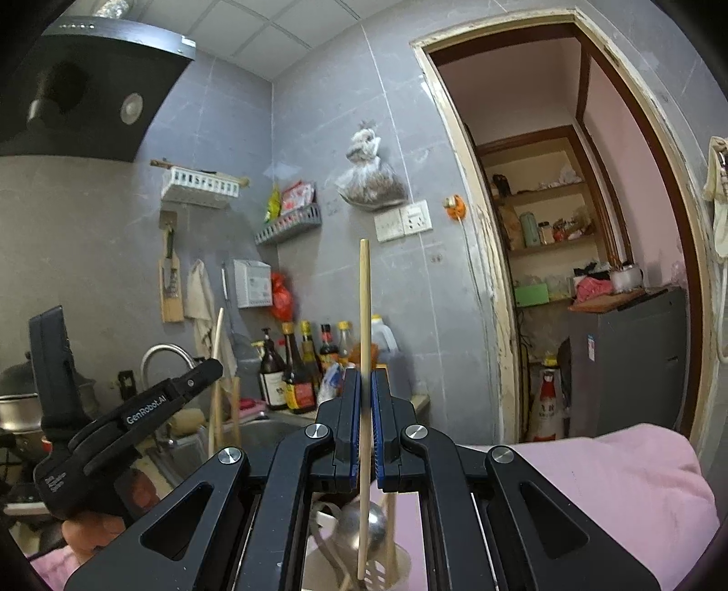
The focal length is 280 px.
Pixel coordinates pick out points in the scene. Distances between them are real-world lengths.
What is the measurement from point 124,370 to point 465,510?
76.8 cm

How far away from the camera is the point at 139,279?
0.607 metres

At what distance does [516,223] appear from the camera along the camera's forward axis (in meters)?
1.699

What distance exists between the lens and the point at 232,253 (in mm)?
894

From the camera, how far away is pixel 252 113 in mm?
1008

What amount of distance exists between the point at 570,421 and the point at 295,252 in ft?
5.393

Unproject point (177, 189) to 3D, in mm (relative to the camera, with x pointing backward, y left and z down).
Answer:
(-645, 544, -337)

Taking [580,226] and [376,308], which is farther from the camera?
[580,226]

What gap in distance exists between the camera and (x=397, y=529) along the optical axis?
247mm

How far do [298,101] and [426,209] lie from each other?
2.822 ft

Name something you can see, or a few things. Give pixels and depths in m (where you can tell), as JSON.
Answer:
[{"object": "utensil holder", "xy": [401, 566]}, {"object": "metal ladle", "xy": [347, 528], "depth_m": 0.131}]

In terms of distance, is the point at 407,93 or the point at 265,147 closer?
the point at 407,93

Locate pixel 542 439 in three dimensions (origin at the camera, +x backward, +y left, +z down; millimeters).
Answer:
(-1250, -1069, 804)

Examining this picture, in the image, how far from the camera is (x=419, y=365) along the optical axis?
2.531 ft

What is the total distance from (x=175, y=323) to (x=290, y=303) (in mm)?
410

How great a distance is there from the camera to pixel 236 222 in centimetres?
92.1

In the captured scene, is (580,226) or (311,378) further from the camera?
(580,226)

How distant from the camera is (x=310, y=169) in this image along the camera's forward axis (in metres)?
0.968
